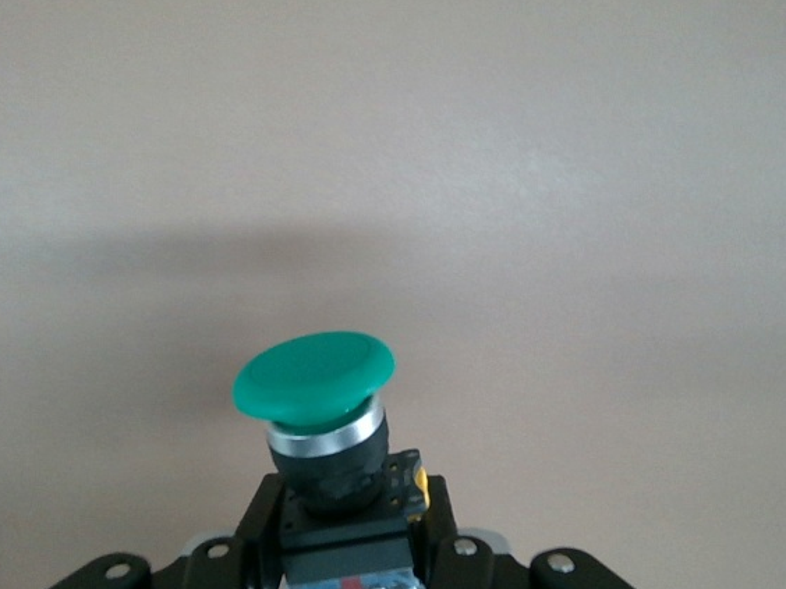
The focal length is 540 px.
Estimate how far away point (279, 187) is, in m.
0.35
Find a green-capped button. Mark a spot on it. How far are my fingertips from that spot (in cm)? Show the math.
Where the fingertips would meet: pixel (353, 501), depth ≈ 16.4 cm
Green-capped button: pixel (307, 380), depth ≈ 12.3 cm
Ahead = object depth − fingertip depth = 12.3 − 16.4 = -4.1 cm
Right of the fingertips ≈ -0.8 cm
Down from the fingertips ≈ -4.3 cm
Total distance = √(ahead² + right² + down²) = √((-4.1)² + (-0.8)² + (-4.3)²) = 6.0 cm
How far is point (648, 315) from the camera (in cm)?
36.7
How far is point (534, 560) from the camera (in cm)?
11.0
